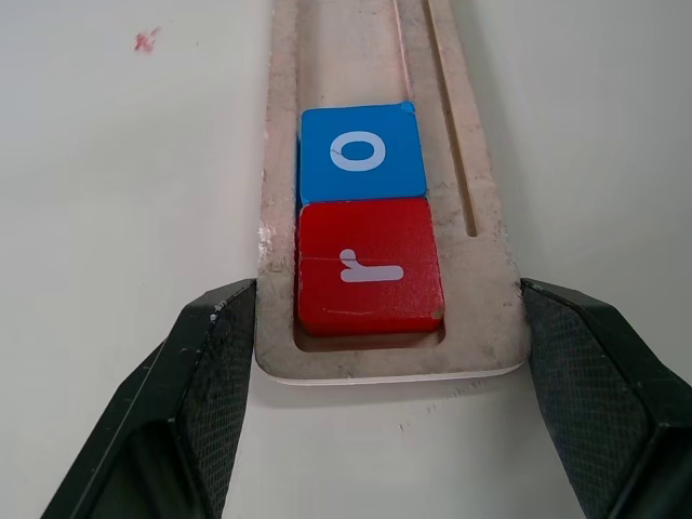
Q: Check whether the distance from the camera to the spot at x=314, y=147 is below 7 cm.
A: no
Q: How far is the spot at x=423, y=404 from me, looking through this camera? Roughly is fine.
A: 10 cm
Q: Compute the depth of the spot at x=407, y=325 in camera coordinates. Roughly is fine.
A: 9 cm
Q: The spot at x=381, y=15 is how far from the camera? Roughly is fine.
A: 14 cm
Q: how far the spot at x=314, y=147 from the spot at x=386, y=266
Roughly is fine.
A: 4 cm
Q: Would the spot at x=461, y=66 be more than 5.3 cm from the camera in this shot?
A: yes
